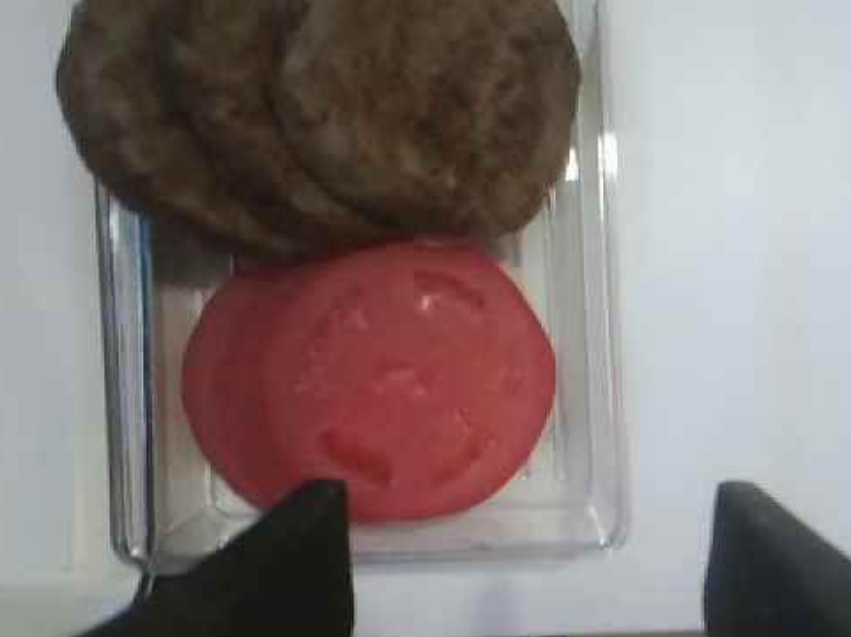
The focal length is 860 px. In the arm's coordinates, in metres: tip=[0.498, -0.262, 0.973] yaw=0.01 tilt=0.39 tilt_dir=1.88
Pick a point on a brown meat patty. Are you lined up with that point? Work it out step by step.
Brown meat patty: pixel (222, 45)
Going straight down, the gripper lands at: (583, 445)
Gap right in the picture ~ -0.082 m
Gap up in the picture ~ 0.101 m
Picture right, in the arm's axes = (cos(yaw), sin(yaw)) = (cos(0.01), sin(0.01)) = (1.000, 0.010)
Picture up, in the arm's axes = (-sin(yaw), cos(yaw)) = (-0.010, 1.000)
Move = gap right * picture right + gap up * picture up = -0.082 * (1.000, 0.010) + 0.101 * (-0.010, 1.000) = (-0.083, 0.100) m
Target = tip + move = (0.498, -0.262) + (-0.083, 0.100) = (0.415, -0.162) m
Length of the move = sqrt((-0.083)**2 + 0.100**2) = 0.130 m
Lined up (within 0.02 m)? 0.130 >= 0.02, so no
